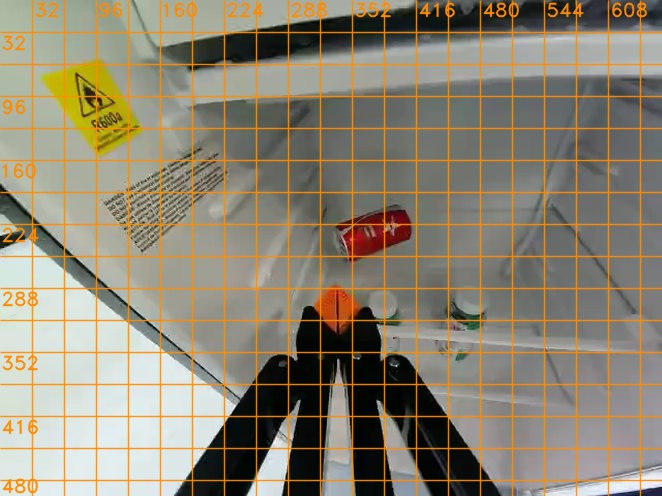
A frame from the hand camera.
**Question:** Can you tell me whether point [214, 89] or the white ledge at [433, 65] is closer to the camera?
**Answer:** the white ledge at [433, 65]

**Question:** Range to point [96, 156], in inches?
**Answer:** 4.3 inches

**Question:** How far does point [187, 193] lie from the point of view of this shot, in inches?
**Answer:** 6.3 inches

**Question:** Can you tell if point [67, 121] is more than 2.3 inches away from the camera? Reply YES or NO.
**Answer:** YES

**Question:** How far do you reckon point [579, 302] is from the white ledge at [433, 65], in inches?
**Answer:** 15.3 inches

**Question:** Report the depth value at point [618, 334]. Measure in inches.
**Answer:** 10.6 inches

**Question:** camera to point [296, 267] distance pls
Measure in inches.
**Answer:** 13.5 inches

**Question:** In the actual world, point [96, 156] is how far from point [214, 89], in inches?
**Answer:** 2.8 inches

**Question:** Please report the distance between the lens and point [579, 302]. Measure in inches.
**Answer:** 13.2 inches

